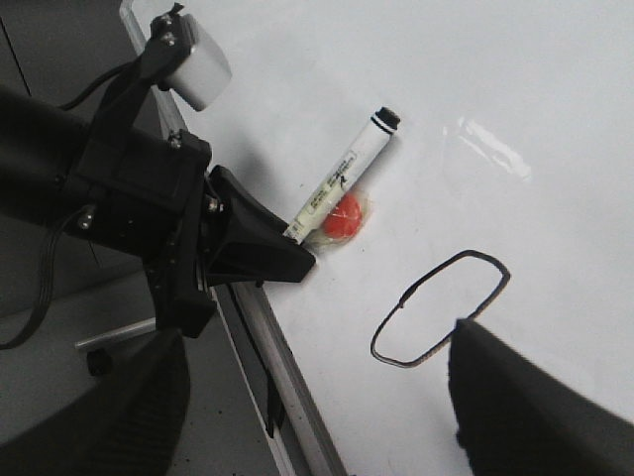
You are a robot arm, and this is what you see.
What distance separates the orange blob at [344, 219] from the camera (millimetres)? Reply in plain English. The distance between the lens and the orange blob at [344, 219] is 282 mm.
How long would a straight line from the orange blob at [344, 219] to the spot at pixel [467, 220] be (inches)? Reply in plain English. The distance of the orange blob at [344, 219] from the spot at pixel [467, 220] is about 2.8 in.
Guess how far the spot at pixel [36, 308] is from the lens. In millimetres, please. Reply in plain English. The distance from the camera to the spot at pixel [36, 308] is 249 mm.
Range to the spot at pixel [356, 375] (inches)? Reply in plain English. The depth of the spot at pixel [356, 375] is 10.6 in.
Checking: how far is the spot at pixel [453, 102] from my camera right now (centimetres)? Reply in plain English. Along the camera's viewing axis, the spot at pixel [453, 102] is 25.6 cm out.
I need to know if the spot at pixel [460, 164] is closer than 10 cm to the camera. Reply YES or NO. NO
